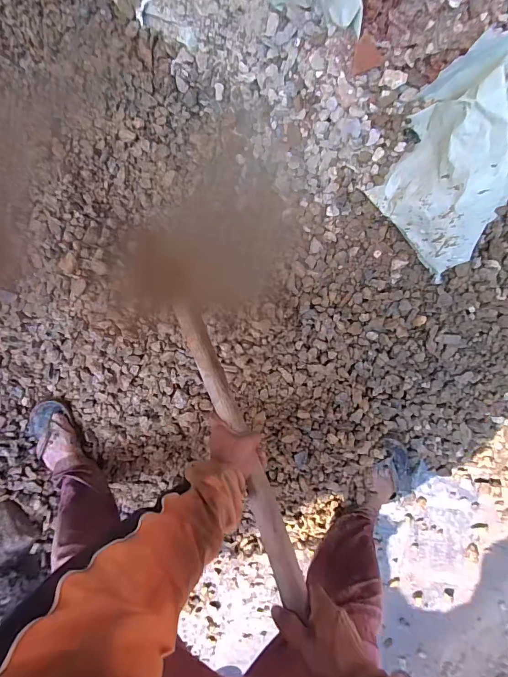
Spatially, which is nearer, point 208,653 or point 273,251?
point 273,251

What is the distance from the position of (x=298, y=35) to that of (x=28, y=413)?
1058mm

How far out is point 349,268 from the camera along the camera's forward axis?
817mm

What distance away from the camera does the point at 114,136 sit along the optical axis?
83.5cm

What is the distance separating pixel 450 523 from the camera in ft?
3.576

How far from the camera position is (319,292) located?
2.814 ft

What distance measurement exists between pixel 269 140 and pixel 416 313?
0.515 metres

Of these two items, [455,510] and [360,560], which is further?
[455,510]

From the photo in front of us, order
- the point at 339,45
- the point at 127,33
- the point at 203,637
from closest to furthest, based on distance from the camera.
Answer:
the point at 339,45 < the point at 127,33 < the point at 203,637

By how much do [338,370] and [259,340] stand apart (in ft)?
0.836

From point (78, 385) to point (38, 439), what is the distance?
0.590 feet

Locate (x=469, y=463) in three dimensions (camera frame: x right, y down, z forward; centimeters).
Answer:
(63.0, 36.5, 105.1)

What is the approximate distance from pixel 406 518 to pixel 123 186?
121.5 cm

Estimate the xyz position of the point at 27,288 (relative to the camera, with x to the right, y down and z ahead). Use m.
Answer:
(-0.525, -0.115, 0.834)

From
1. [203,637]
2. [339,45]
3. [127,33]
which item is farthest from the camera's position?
[203,637]

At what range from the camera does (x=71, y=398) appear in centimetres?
92.6

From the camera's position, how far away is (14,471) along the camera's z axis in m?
0.942

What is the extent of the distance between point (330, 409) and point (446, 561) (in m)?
0.628

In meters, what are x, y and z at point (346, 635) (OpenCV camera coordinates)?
(0.102, 0.329, 0.398)

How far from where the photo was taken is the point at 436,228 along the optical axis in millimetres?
675

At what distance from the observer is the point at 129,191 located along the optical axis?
2.875ft

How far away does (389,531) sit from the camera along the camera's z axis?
3.553 ft
